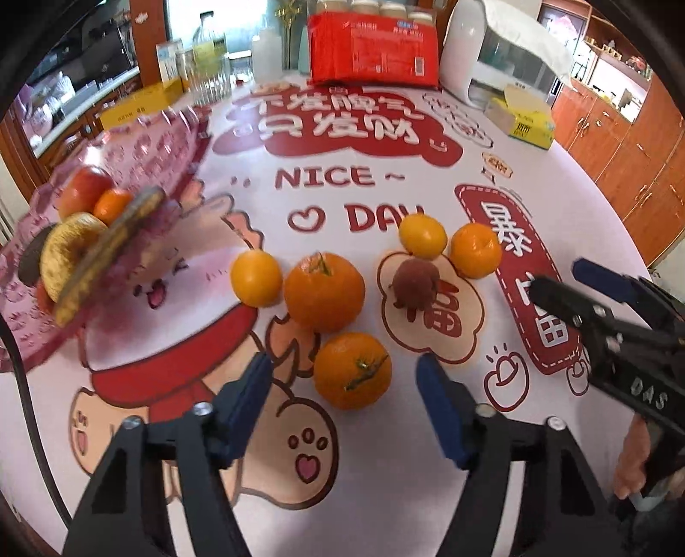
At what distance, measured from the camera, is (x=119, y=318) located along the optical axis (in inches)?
5.70

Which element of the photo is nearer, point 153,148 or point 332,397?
point 332,397

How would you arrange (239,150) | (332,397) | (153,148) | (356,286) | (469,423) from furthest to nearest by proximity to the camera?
(239,150), (153,148), (356,286), (332,397), (469,423)

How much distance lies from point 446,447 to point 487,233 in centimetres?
15.0

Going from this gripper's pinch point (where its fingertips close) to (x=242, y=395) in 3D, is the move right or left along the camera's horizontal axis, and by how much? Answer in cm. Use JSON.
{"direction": "left", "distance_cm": 3.3}

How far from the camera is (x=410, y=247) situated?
0.180 meters

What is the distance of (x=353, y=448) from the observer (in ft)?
0.411

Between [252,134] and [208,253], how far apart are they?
18.8 cm

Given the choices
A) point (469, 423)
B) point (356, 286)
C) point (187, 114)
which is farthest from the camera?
point (187, 114)

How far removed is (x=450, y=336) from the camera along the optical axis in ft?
0.533

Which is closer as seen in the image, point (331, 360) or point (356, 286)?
point (331, 360)

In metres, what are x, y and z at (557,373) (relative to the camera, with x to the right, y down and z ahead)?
(0.175, 0.067, 0.152)

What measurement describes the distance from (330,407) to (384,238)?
0.127 m

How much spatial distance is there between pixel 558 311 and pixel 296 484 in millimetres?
165

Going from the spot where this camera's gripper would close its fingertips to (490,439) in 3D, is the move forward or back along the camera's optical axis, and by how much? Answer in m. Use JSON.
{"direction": "back", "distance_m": 0.073}

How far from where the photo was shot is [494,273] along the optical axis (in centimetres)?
19.3

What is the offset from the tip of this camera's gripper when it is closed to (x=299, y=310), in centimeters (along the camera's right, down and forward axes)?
(-2.2, -2.4, 0.6)

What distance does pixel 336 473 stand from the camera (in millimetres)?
117

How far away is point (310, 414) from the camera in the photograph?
0.436ft

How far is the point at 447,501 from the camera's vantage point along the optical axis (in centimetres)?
10.9

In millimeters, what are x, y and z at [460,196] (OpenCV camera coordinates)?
(122, -96, 238)

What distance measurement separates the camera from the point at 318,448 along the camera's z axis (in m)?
0.124

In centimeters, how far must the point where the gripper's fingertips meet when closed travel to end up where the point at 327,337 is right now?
2.7

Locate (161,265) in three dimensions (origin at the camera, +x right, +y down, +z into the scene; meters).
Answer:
(-0.140, -0.020, 0.170)

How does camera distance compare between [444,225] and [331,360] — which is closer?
[331,360]

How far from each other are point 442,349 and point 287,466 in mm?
117

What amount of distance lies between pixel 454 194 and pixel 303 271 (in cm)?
19.0
